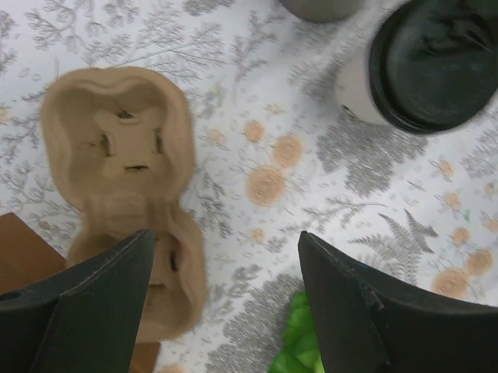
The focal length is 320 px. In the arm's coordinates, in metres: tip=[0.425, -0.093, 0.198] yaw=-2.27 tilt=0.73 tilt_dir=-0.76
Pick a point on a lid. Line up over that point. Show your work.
Lid: at (433, 63)
Where the gripper would land: (219, 191)
Offset right in the image ≈ 0.130 m
Offset up in the image ≈ 0.094 m
Image right, in the arm's axes = (cos(yaw), sin(yaw)) = (cos(-2.27), sin(-2.27)) = (-0.644, -0.765)
Image up, in the arm's axes = (-sin(yaw), cos(yaw)) = (0.765, -0.644)
Move = offset right * image right + offset up * image up = 0.130 * (-0.644, -0.765) + 0.094 * (0.765, -0.644) = (-0.012, -0.160) m
Goal = tip + move = (0.425, -0.093) + (-0.012, -0.160) = (0.413, -0.253) m
Distance to move = sqrt((-0.012)^2 + (-0.160)^2) = 0.160 m
Lined up before the move (within 0.02 m)? 0.160 >= 0.02, so no
